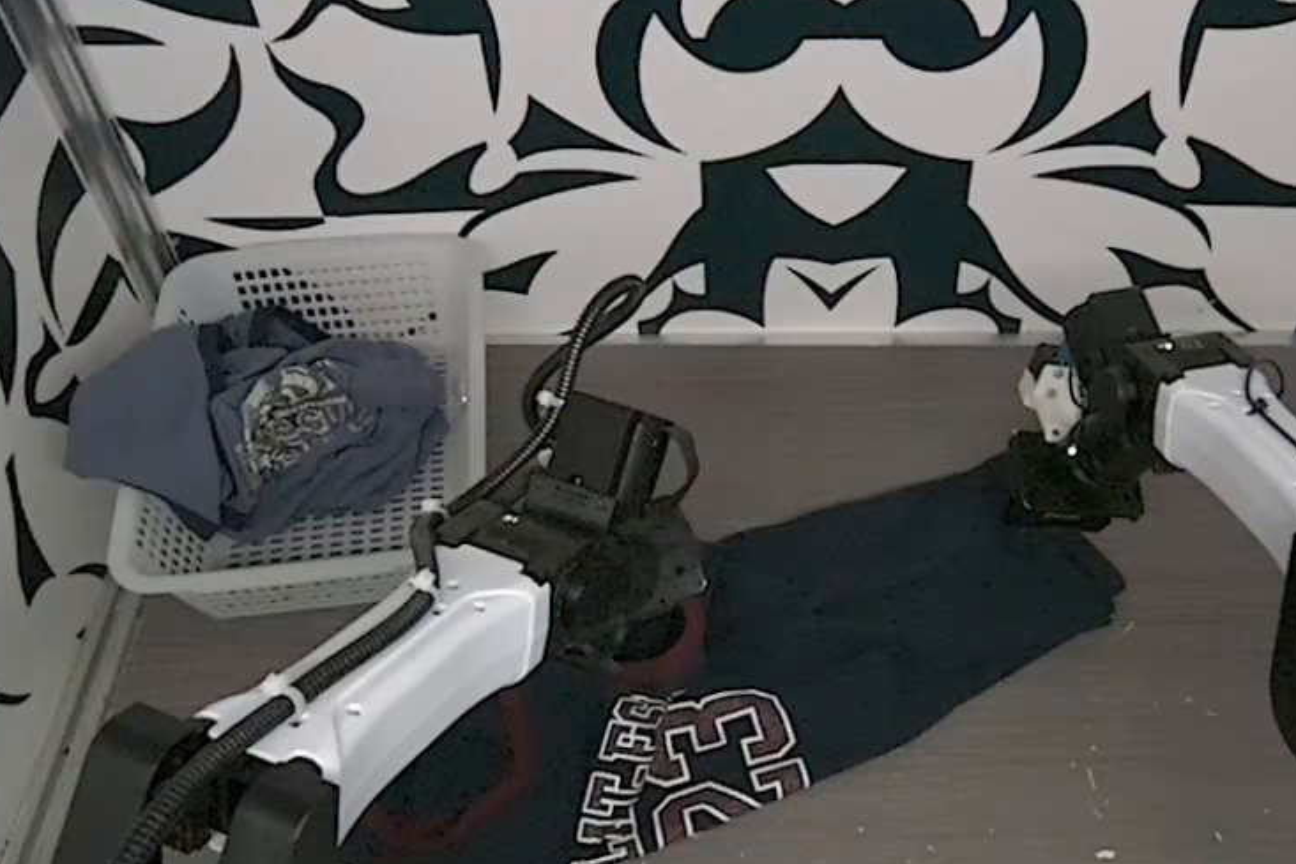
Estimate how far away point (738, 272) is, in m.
1.224
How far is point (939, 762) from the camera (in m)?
0.987
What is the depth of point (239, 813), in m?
0.463
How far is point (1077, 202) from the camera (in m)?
1.171
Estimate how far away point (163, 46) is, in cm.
103.9
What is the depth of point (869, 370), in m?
1.245
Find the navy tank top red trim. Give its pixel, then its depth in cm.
(648, 737), 92.2 cm
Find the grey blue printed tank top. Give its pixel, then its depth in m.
(267, 423), 1.071 m
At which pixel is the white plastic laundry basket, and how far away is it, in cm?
(425, 297), 120.2 cm
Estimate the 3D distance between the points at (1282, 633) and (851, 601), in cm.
41.2
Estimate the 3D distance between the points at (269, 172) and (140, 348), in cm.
18.9
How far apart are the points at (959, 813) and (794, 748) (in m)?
0.126
